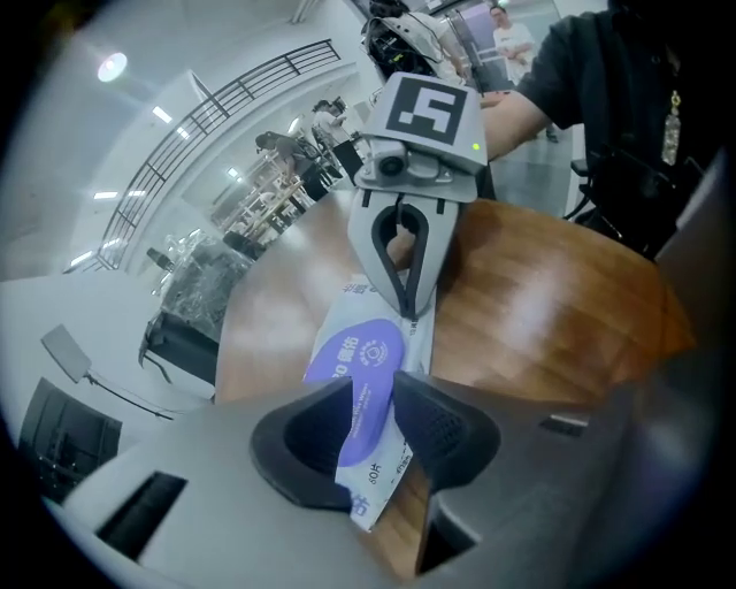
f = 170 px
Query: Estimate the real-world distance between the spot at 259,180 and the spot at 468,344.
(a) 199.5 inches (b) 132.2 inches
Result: a
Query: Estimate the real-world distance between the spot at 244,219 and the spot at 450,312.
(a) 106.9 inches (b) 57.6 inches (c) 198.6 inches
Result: c
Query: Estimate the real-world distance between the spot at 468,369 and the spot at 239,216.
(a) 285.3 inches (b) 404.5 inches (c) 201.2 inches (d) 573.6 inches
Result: c
